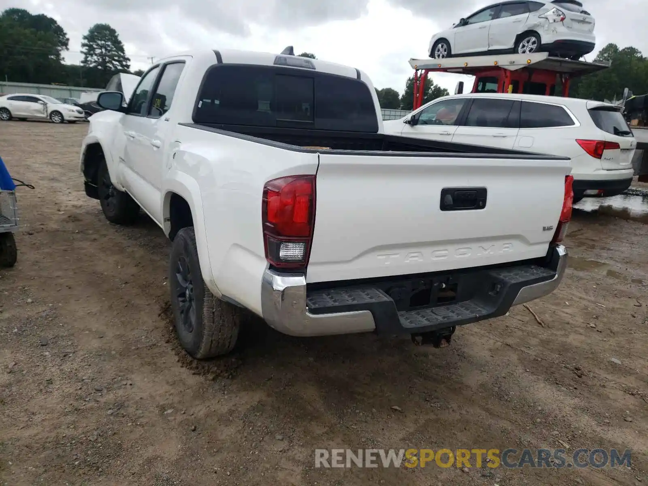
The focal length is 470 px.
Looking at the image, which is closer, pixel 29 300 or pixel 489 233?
pixel 489 233

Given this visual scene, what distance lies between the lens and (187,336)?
3.12 meters

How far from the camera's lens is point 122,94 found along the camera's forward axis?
4789 mm

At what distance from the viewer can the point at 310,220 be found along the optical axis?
6.98 feet

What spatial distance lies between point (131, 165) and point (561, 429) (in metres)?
4.17

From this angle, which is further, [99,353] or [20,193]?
[20,193]

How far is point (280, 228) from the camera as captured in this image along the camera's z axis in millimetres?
2125

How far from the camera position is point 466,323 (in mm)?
2559

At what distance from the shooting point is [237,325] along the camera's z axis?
2.93 m

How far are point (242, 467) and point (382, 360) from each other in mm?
1339

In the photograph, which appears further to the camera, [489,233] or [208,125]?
[208,125]

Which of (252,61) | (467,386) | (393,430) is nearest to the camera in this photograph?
(393,430)

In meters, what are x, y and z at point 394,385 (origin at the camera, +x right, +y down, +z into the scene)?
(0.46, 0.92, 3.06)

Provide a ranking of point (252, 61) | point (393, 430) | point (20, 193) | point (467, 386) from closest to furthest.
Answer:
1. point (393, 430)
2. point (467, 386)
3. point (252, 61)
4. point (20, 193)

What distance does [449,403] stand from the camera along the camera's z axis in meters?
2.92

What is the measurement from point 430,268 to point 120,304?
2.66 meters

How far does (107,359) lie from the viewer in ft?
10.2

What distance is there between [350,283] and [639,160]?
8275 mm

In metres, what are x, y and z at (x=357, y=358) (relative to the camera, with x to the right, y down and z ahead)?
(0.24, 0.82, 3.33)

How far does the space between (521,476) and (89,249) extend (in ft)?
15.2

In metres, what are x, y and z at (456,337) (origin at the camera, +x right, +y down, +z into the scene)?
(1.06, 0.75, 3.77)

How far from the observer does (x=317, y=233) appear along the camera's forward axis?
216cm

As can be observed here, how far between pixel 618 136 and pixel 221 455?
24.5ft
